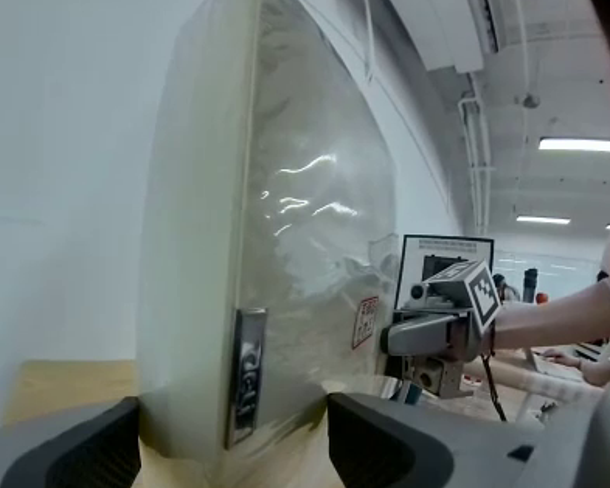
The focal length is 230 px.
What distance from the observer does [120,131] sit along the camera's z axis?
0.327m

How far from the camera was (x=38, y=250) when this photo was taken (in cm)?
21.5

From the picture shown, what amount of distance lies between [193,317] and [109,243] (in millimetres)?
373

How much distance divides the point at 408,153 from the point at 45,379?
2.007m

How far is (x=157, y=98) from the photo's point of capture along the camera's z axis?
1.252ft

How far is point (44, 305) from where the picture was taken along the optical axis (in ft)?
0.704

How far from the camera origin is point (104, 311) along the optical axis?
11.70 inches

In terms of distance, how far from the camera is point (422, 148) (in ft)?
6.552

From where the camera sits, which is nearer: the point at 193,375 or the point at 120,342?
the point at 193,375

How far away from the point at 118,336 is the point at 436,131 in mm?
3288

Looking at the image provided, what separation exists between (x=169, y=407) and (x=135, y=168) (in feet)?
1.414

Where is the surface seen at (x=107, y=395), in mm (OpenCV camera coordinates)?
(-269, 211, 208)

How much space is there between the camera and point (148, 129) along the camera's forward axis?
370mm

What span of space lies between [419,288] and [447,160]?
354.1cm

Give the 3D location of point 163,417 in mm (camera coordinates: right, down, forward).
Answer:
(-59, 76, 72)

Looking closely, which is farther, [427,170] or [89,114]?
[427,170]

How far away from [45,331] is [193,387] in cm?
39.5

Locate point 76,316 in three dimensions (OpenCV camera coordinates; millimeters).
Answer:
(-372, 109, 257)

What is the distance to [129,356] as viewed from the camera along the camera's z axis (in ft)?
1.062

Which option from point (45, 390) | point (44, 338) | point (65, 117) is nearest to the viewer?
point (45, 390)

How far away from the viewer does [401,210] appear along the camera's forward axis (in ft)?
4.766

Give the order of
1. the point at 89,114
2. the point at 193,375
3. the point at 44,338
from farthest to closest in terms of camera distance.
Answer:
the point at 89,114 → the point at 44,338 → the point at 193,375

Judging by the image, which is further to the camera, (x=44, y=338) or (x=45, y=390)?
(x=44, y=338)
